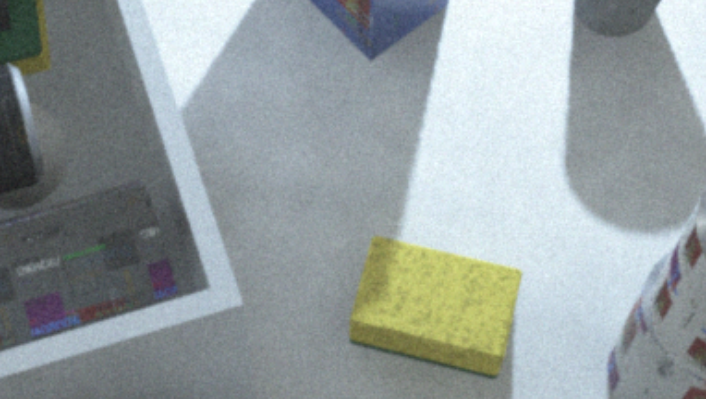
Distance of the surface at column 627, row 294 from the lens?
(A) 421 millimetres
(B) 1809 millimetres
(C) 873 millimetres
Answer: C
Is the separation between the sponge at column 435, row 307 and the camera under 400 millimetres?
(A) Yes
(B) No
Answer: B
How far away from the viewer does the surface at column 381, row 157 sit?
(A) 909 millimetres
(B) 482 millimetres
Answer: A
